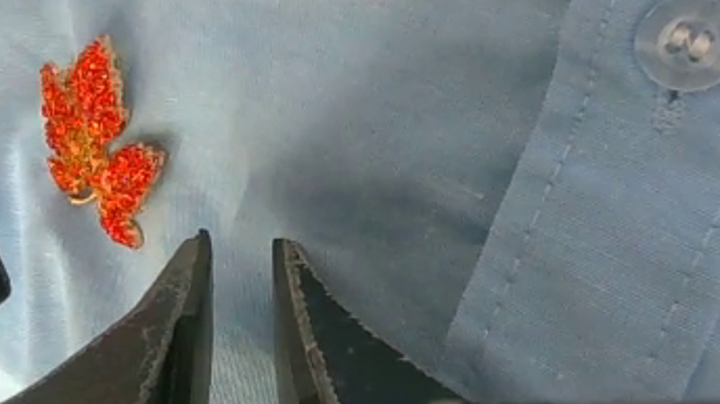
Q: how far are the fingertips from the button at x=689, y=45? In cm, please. 8.2 centimetres
